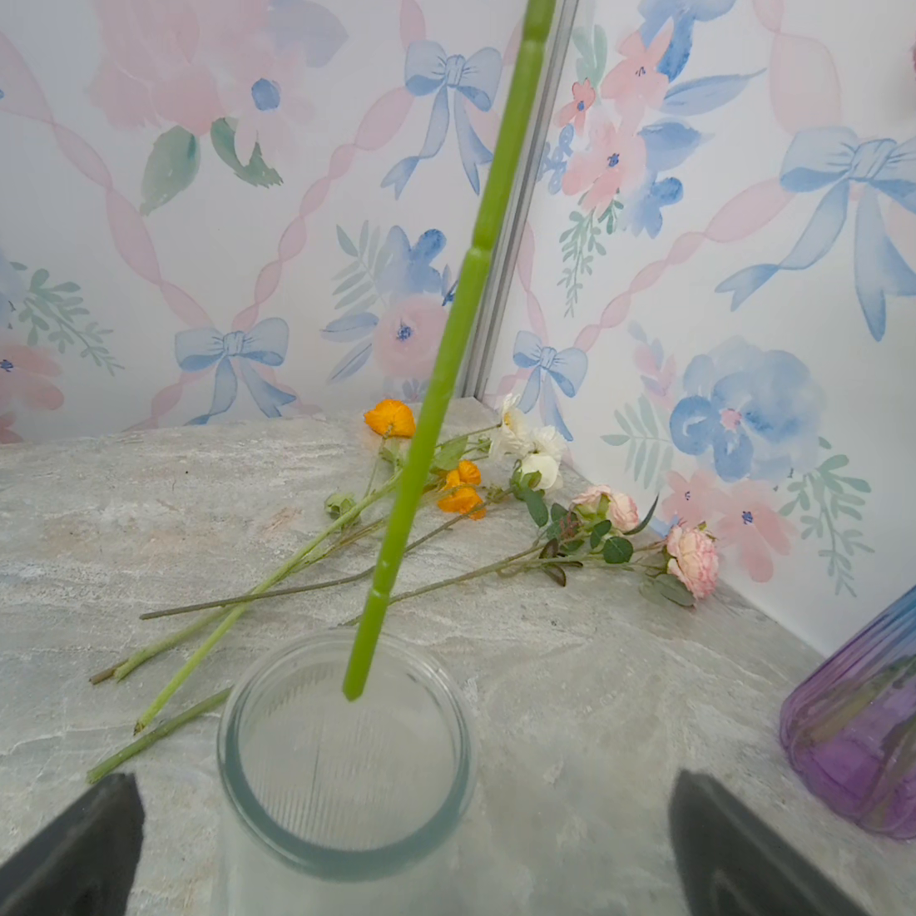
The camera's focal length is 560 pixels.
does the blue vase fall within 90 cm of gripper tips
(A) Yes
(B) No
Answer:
(A)
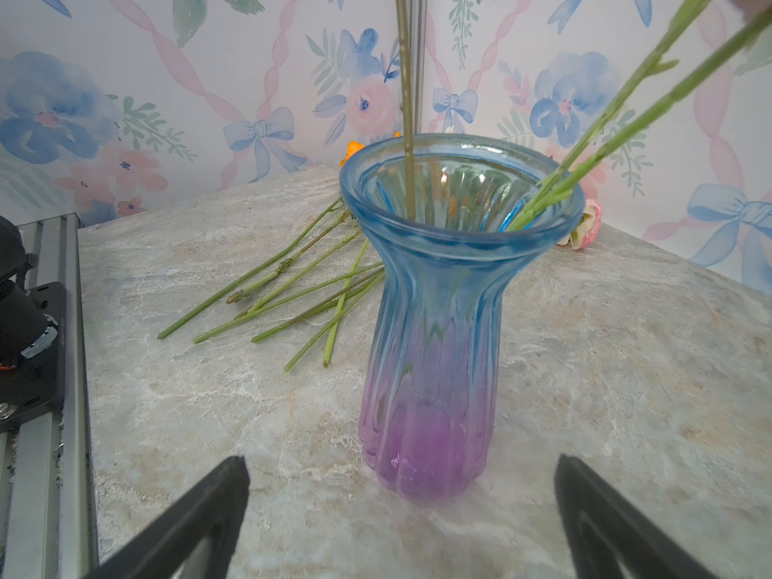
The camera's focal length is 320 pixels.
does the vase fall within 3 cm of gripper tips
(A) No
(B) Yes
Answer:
(A)
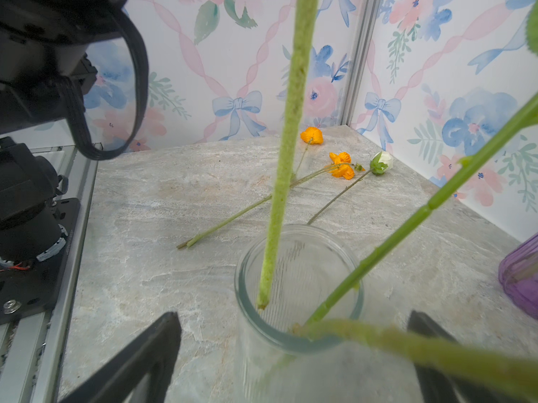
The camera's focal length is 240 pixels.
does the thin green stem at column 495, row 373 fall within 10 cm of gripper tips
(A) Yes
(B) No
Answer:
(A)
